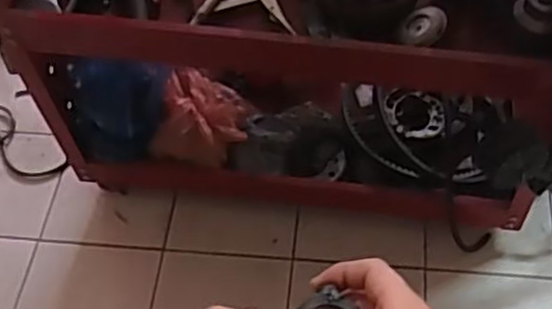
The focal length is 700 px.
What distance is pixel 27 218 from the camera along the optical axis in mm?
1159

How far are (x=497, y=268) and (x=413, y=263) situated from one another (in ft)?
0.422

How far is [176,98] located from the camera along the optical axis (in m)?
1.058

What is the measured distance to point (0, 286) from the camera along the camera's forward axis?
1.084m

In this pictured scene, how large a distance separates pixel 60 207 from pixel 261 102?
37.7 cm

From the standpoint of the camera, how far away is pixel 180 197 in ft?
3.781

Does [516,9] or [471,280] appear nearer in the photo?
[516,9]

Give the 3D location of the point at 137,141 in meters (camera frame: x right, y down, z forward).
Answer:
(-0.203, -0.019, 1.038)

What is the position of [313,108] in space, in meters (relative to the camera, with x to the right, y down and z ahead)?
(0.061, -0.074, 1.114)

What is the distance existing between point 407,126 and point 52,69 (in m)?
0.527

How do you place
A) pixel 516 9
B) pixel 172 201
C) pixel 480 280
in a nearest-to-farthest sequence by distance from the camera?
1. pixel 516 9
2. pixel 480 280
3. pixel 172 201

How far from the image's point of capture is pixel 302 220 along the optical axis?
1121 millimetres

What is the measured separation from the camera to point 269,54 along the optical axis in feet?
3.922

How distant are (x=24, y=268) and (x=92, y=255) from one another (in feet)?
0.335

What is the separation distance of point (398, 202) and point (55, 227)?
0.554 metres

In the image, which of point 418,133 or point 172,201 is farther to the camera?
point 172,201

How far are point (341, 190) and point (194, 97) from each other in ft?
0.869

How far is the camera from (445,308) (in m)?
1.027

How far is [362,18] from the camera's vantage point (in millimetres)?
870

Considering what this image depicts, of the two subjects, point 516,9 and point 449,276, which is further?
point 449,276

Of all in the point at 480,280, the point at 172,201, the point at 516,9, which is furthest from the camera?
the point at 172,201

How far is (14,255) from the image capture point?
43.93 inches

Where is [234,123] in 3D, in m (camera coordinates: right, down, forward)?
(-0.062, -0.047, 1.064)
